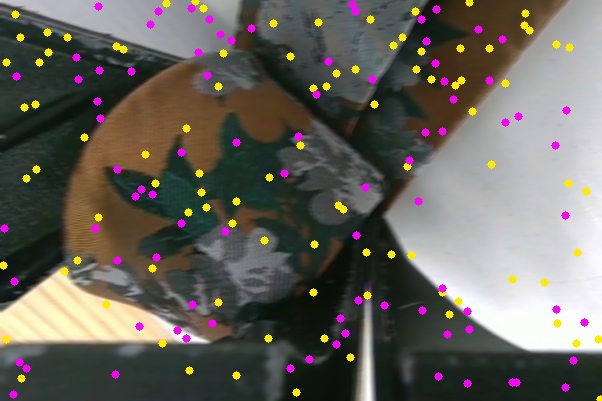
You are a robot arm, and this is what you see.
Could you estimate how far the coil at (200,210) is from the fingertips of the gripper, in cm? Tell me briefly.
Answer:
Distance from the fingertips to the coil at (200,210): 6.7 cm.
